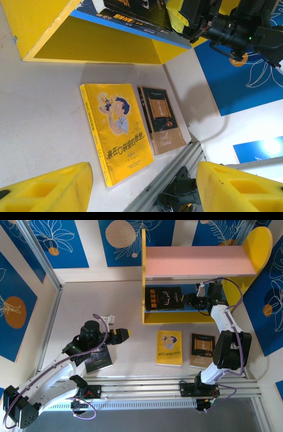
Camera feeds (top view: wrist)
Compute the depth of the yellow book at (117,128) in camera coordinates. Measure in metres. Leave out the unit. 0.384
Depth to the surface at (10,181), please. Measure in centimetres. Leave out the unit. 22.2
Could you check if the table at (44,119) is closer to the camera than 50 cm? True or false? true
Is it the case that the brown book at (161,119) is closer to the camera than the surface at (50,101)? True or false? false
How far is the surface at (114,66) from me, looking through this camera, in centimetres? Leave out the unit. 47.6
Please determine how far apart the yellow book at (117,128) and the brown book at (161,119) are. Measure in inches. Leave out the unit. 7.8
